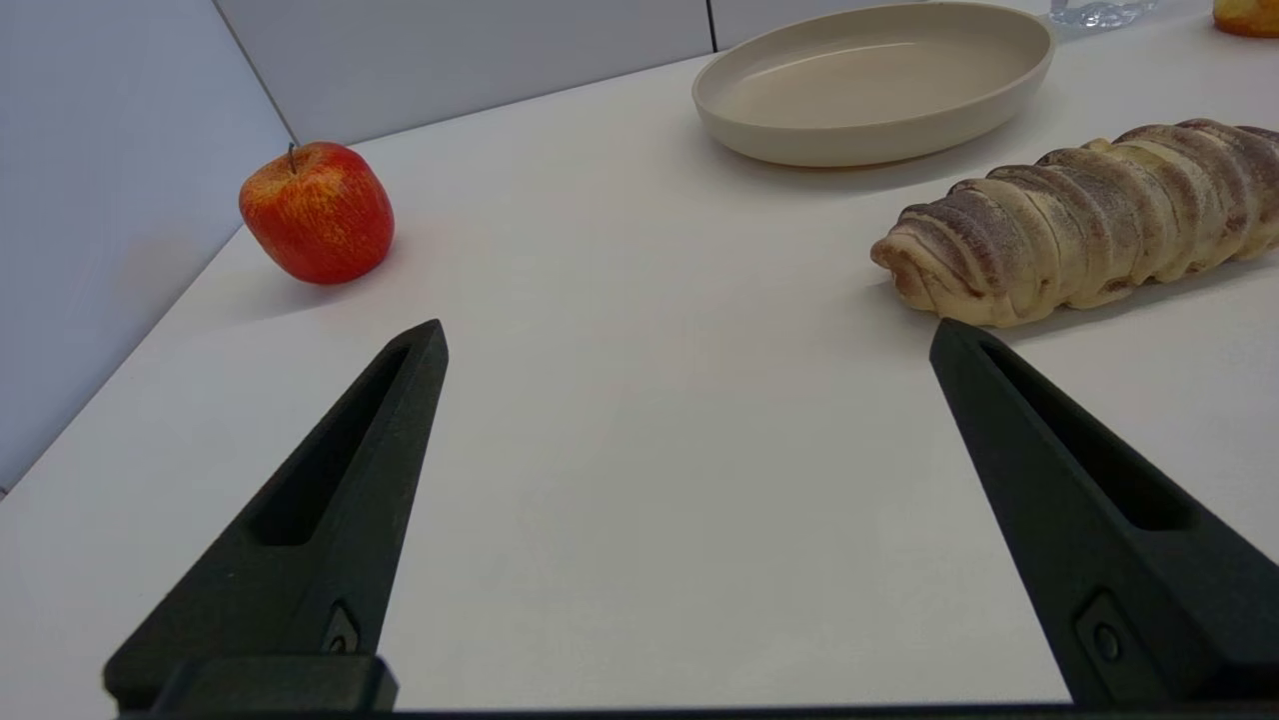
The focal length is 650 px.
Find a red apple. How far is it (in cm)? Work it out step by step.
Position in the image: (317, 216)
Opposite edges: (279, 158), (364, 272)
Span in the image = sqrt((364 - 279)**2 + (272 - 158)**2) = 142 px
True span ~ 8.1 cm
Distance from the camera = focal length * true span / span in the image = 650 * 8.1 / 142 = 37.1 cm
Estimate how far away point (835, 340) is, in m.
0.264
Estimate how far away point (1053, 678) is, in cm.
15.5
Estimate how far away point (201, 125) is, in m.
0.501
